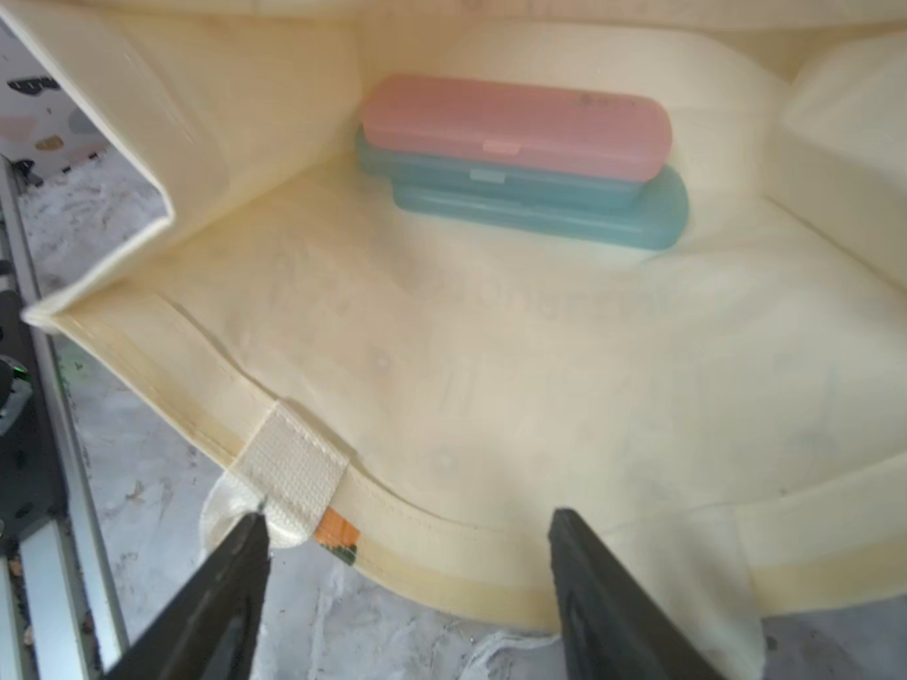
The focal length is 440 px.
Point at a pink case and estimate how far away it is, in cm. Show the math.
Pixel: (597, 134)
Edge pixels: (361, 110), (670, 142)
Size in the image = √((670 - 361)² + (142 - 110)²) = 311 px
Physical size ≈ 20.2 cm
Depth = focal length · physical size / size in the image = 440 · 20.2 / 311 = 28.6 cm
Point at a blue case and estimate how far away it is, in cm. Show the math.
Pixel: (439, 173)
Edge pixels: (356, 152), (631, 204)
Size in the image = √((631 - 356)² + (204 - 152)²) = 280 px
Physical size ≈ 19.2 cm
Depth = focal length · physical size / size in the image = 440 · 19.2 / 280 = 30.2 cm
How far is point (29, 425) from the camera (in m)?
0.303
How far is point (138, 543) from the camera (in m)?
0.263
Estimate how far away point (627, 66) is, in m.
0.300
